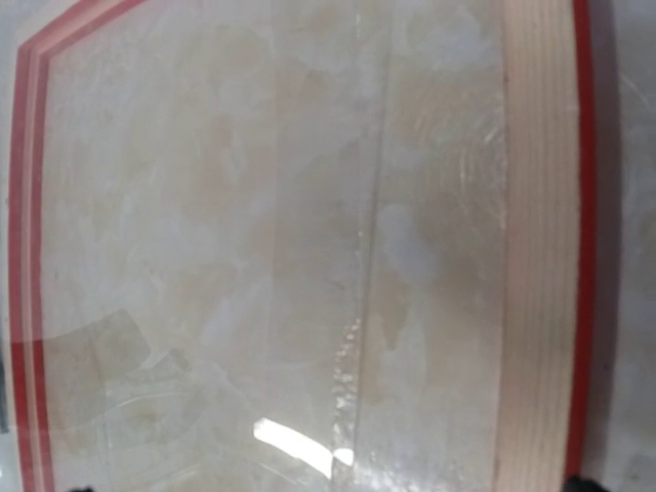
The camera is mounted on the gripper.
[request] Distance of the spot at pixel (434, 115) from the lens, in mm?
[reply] 140
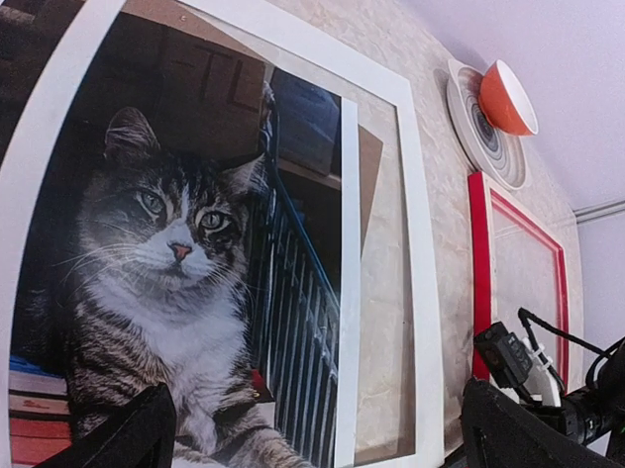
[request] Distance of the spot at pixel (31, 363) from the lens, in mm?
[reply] 116
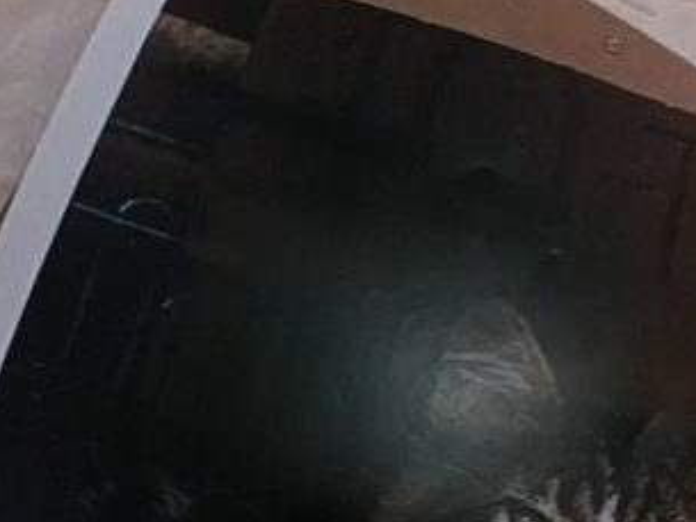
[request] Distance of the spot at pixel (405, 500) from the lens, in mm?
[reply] 188
